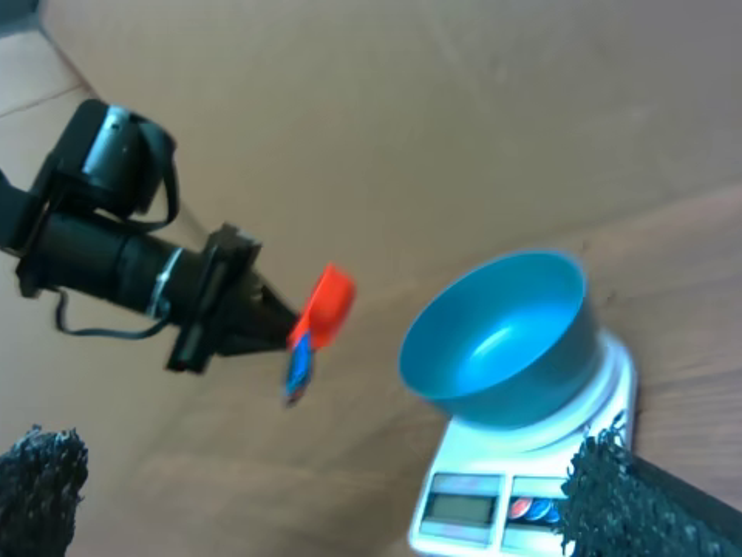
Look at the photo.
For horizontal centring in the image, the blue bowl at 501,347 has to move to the left.
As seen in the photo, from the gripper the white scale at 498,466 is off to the right.
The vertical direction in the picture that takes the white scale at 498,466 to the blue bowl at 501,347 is up.
